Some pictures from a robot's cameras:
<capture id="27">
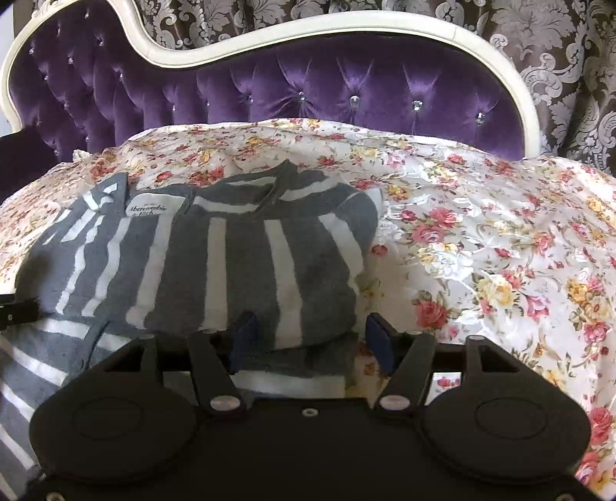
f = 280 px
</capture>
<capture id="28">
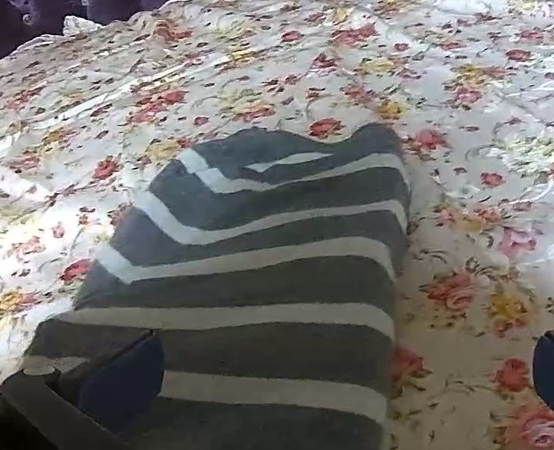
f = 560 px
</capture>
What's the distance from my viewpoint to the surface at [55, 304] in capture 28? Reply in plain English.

Maybe 35 centimeters.

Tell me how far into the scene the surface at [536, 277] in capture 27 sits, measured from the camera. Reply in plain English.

Around 16 centimeters.

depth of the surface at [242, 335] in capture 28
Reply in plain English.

Somewhere near 23 centimeters.

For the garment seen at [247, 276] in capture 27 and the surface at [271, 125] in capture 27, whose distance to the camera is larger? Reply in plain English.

The surface at [271, 125] in capture 27 is the farther one.

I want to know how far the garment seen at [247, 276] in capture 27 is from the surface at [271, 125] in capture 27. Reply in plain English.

34 centimeters or so.

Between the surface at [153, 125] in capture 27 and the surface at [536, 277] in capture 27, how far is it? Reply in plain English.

approx 67 centimeters

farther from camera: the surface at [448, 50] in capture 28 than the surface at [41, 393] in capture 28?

Yes

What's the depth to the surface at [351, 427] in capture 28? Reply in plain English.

Roughly 20 centimeters from the viewpoint.

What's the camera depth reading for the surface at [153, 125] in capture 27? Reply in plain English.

I'd estimate 51 centimeters.

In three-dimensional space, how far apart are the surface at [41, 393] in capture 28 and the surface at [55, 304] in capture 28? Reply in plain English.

It comes to 29 centimeters.

